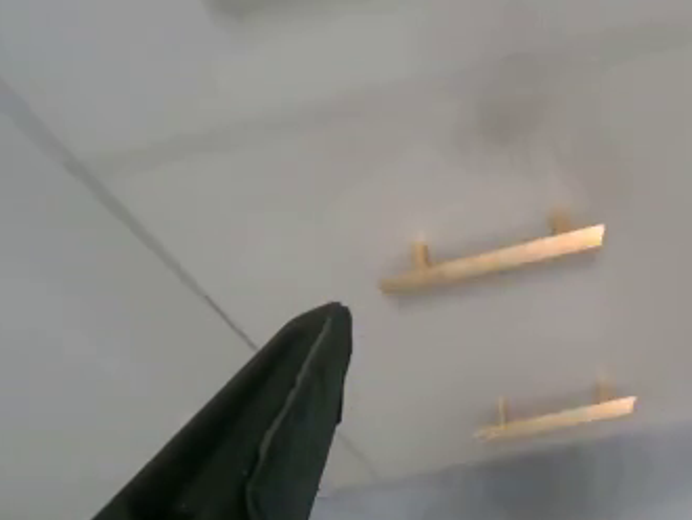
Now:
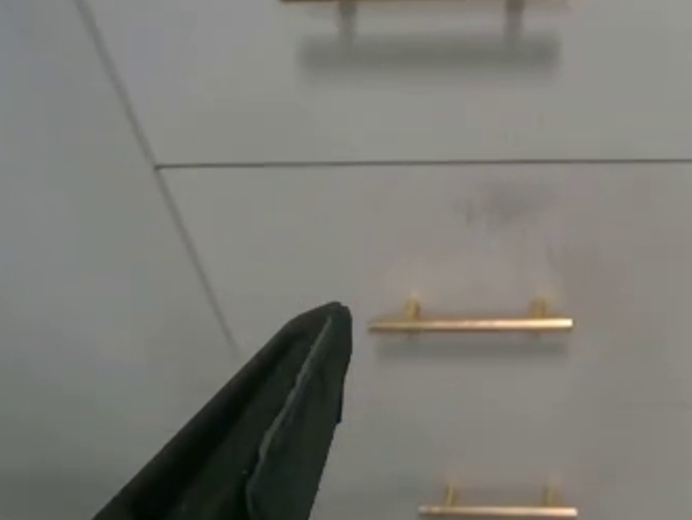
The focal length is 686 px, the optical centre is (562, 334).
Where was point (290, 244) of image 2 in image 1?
[276, 219]
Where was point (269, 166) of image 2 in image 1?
[227, 142]
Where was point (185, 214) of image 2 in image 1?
[151, 216]
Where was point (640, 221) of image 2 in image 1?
[656, 102]
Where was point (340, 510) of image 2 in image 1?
[397, 450]
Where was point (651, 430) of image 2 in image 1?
out of view
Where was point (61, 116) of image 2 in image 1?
out of view
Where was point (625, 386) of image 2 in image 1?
[663, 274]
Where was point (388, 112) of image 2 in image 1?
[347, 48]
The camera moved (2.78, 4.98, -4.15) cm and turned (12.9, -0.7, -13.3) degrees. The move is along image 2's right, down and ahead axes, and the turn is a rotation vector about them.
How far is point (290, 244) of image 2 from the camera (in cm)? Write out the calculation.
Same point in image 1: (276, 219)
Lens distortion: small
Without the rotation = (276, 219) rotated by (-12.9, 0.7, 13.3) degrees = (308, 313)
Shift in y = 313 - 244 = 69 px
Pixels from centre = 313 - 334 = -21 px
Depth = (focal length * move down - pixels from centre * move ahead) / shift = (686 * 4.98 - (-21) * (-4.15)) / 69 = (3416.28 - 87.15) / 69 = 3329.13 / 69 = 48.2 cm
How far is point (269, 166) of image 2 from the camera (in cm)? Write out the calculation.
Same point in image 1: (227, 142)
Lens distortion: small
Without the rotation = (227, 142) rotated by (-12.9, 0.7, 13.3) degrees = (286, 234)
Shift in y = 234 - 166 = 68 px
Pixels from centre = 234 - 334 = -100 px
Depth = (focal length * move down - pixels from centre * move ahead) / shift = (686 * 4.98 - (-100) * (-4.15)) / 68 = (3416.28 - 415) / 68 = 3001.28 / 68 = 44.1 cm
